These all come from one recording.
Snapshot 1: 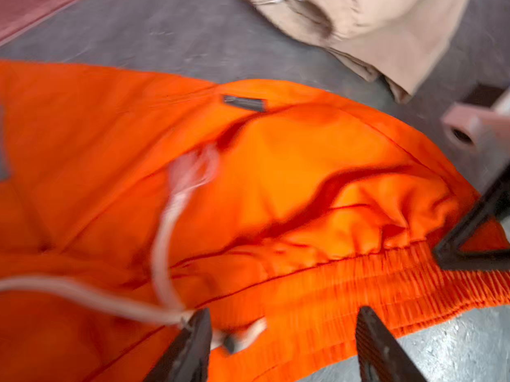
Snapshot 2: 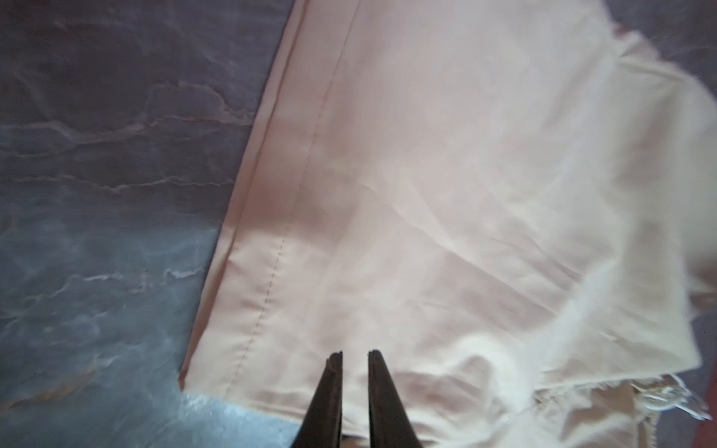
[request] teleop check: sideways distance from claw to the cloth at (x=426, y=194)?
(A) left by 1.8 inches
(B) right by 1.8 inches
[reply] (B)
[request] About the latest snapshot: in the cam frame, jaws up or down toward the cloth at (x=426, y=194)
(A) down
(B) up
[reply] (B)
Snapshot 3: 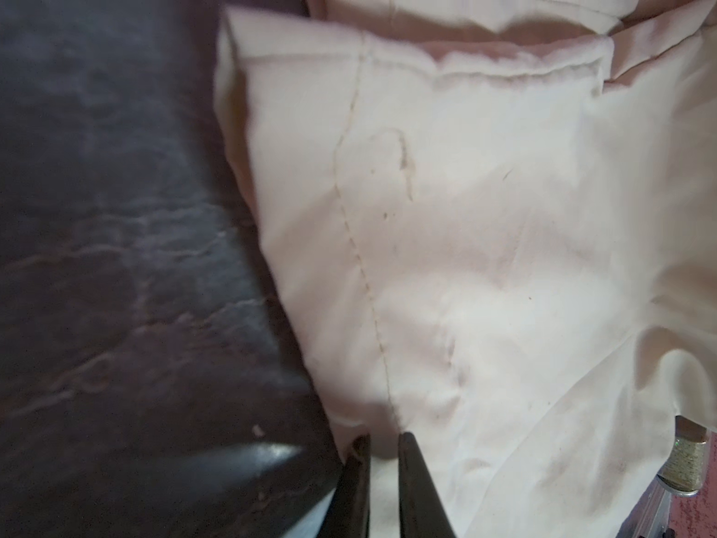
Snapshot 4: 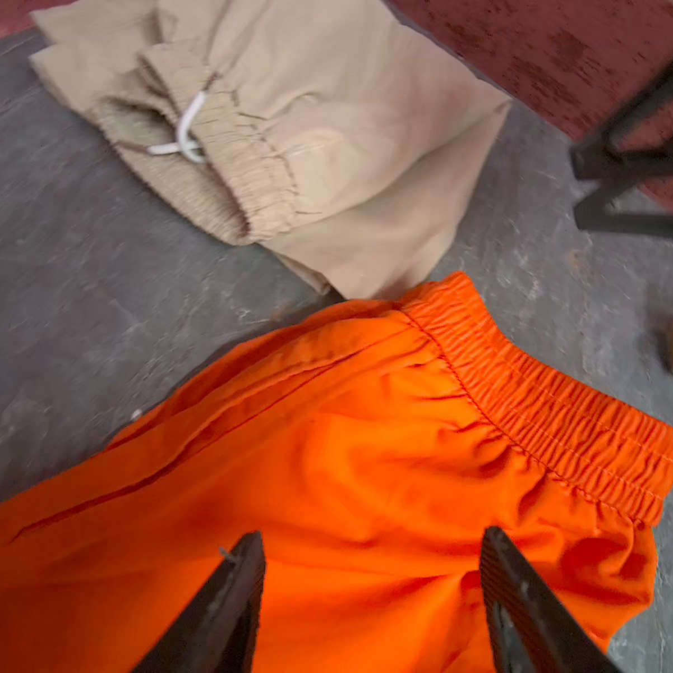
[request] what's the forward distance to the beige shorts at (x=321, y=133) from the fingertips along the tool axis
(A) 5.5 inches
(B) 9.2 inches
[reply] (B)
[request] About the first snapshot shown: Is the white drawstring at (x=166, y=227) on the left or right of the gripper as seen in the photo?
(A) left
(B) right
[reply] (A)
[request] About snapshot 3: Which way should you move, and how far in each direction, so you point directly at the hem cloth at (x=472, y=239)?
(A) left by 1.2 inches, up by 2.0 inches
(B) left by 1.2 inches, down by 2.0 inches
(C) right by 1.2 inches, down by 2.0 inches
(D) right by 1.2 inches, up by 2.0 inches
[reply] (D)
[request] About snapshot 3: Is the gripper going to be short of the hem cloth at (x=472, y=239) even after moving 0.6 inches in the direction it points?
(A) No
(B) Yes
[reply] (B)
